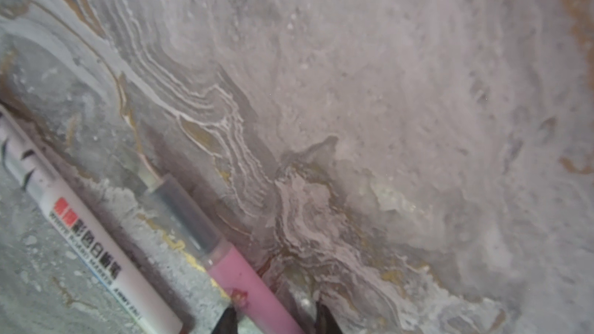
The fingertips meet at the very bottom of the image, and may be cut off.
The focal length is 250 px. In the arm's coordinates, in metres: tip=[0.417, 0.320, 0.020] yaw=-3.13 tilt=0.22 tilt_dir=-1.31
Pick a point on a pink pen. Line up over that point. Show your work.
Pink pen: pixel (255, 289)
Spot straight below the gripper: (271, 320)
Offset right in the picture ≈ -0.005 m
Offset up in the picture ≈ 0.018 m
Picture right, in the arm's axes = (cos(yaw), sin(yaw)) = (cos(-3.13), sin(-3.13)) = (-1.000, -0.012)
Picture up, in the arm's axes = (-sin(yaw), cos(yaw)) = (0.012, -1.000)
Move = offset right × picture right + offset up × picture up = -0.005 × (-1.000, -0.012) + 0.018 × (0.012, -1.000) = (0.005, -0.018) m
Goal = tip + move = (0.417, 0.320) + (0.005, -0.018) = (0.422, 0.302) m
Length of the move = √(0.005² + (-0.018)²) = 0.019 m
Lined up already (within 0.02 m)? 0.019 < 0.02, so yes
